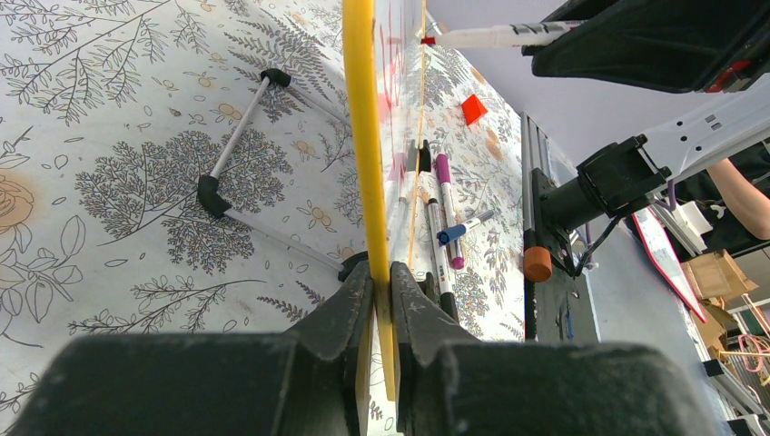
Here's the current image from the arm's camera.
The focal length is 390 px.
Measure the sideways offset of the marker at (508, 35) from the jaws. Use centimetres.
6.0 cm to the right
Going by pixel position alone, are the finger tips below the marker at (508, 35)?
yes
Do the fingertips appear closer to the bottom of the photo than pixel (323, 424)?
no
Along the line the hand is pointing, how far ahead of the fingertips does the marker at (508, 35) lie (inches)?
4.1 in
